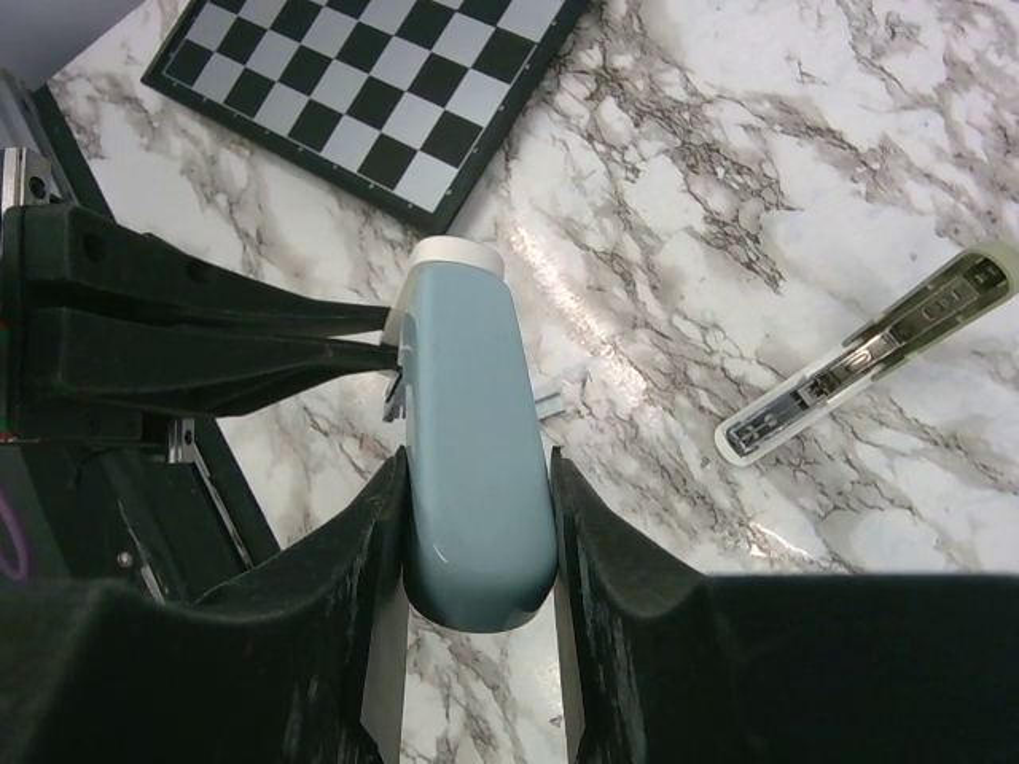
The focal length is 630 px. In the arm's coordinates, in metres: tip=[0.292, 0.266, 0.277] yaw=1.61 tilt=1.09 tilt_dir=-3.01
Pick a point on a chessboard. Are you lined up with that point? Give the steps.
Chessboard: pixel (387, 96)
Where the gripper would land if lowered straight down: (488, 468)
Error right in the image ~ -0.131 m
Error up in the image ~ 0.295 m
Image right, in the arm's axes = (cos(yaw), sin(yaw)) = (cos(1.61), sin(1.61)) = (-0.039, 0.999)
Image up, in the arm's axes = (-sin(yaw), cos(yaw)) = (-0.999, -0.039)
Move = error right * image right + error up * image up = -0.131 * (-0.039, 0.999) + 0.295 * (-0.999, -0.039) = (-0.290, -0.142) m
Target = tip + move = (0.292, 0.266) + (-0.290, -0.142) = (0.002, 0.124) m
Distance to move = sqrt((-0.290)**2 + (-0.142)**2) = 0.323 m
Lined up (within 0.02 m)? 0.323 >= 0.02, so no
